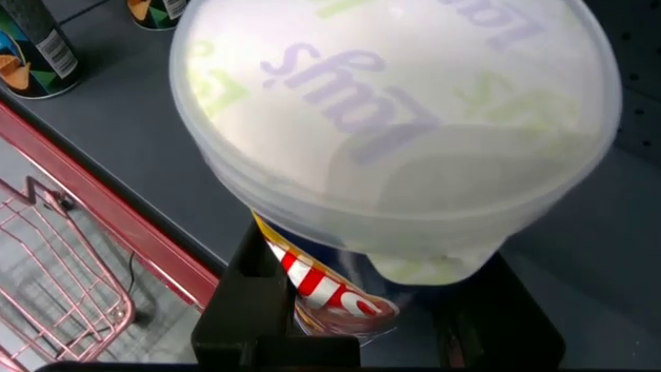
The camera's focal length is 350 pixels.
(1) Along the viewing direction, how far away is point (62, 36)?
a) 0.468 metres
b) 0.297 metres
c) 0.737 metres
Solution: b
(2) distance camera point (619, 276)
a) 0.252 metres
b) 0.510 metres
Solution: a
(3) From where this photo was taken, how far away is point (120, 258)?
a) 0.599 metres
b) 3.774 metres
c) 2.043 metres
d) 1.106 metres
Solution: d
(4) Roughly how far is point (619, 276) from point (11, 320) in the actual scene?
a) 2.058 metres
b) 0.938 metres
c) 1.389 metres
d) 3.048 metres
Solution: c
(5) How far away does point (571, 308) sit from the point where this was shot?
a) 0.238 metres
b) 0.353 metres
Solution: a
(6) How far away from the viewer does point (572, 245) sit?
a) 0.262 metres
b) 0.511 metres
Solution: a
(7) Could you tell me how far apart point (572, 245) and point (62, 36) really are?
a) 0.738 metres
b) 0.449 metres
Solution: b
